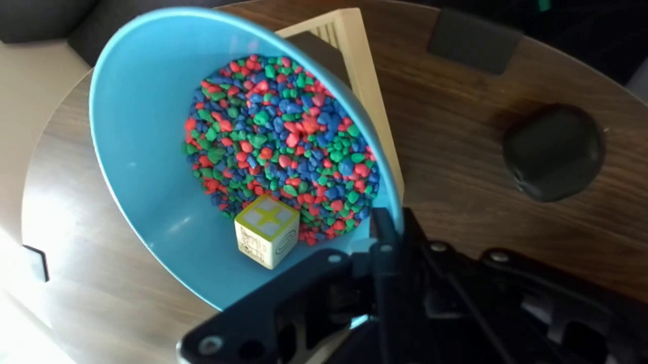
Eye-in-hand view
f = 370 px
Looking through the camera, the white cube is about 21.2 cm away.
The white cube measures 4.1 cm across.
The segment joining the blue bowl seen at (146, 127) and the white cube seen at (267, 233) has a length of 9.1 cm.
